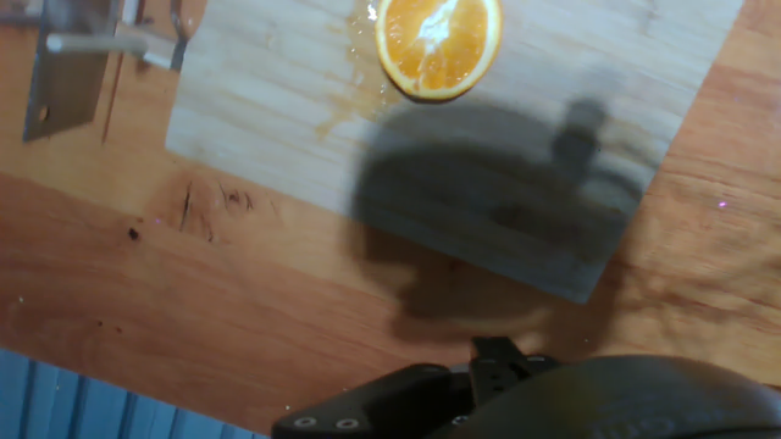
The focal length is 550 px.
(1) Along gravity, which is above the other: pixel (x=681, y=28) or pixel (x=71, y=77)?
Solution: pixel (x=71, y=77)
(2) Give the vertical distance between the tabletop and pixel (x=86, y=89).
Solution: 4.1 cm
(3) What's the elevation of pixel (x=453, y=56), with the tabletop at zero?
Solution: 5.2 cm
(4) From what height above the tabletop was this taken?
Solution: 40.2 cm
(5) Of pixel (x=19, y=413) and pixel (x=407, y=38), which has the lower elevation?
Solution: pixel (x=19, y=413)
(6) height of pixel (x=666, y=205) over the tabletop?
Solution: 0.0 cm
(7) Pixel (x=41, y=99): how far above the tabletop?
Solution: 9.2 cm
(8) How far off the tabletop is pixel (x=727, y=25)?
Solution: 1.6 cm
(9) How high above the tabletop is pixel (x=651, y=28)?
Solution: 1.6 cm
